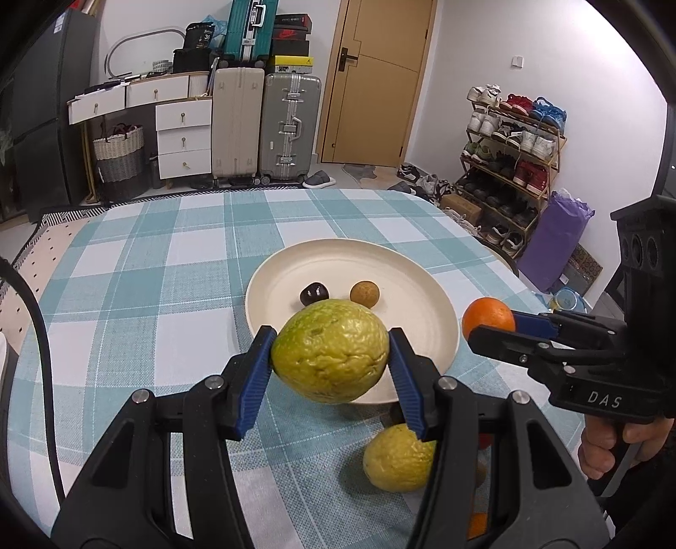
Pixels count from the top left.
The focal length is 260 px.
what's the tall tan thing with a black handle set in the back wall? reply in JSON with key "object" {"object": "door"}
Report the depth value at the teal-and-white checked tablecloth at 139,295. Give it in centimeters. 24.0 cm
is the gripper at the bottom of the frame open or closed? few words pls partly open, gripping something
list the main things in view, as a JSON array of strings ["plate", "wrinkled yellow-green fruits", "orange fruit", "small dark round fruit", "small brown round fruit", "checked tablecloth", "grippers", "hand", "suitcases", "shoe rack", "shoes", "door", "white drawers", "woven basket", "purple bag"]
Find the depth of the round cream plate at 444,333. Give it in centimeters. 24.9 cm
